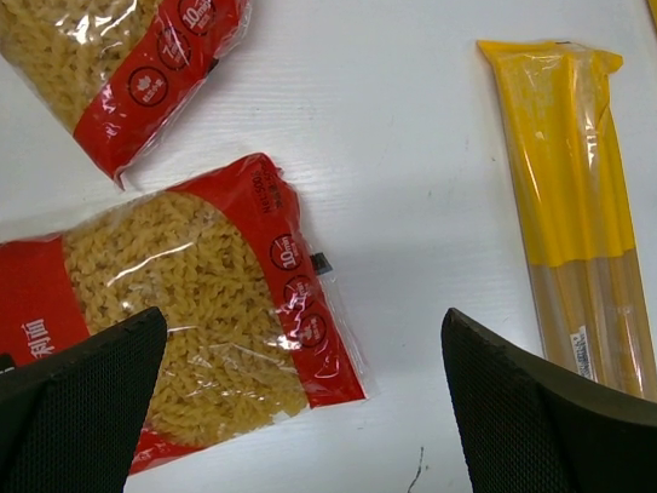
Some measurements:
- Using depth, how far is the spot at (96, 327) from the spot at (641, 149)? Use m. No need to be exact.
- approx 0.38 metres
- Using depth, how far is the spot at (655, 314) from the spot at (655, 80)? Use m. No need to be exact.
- approx 0.17 metres
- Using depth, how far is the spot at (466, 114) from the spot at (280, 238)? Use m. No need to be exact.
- approx 0.16 metres
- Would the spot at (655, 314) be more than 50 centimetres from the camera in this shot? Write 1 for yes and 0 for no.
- 0
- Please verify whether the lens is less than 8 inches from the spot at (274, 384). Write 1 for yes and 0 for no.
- 0
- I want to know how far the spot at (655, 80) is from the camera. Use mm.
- I'd say 342 millimetres.
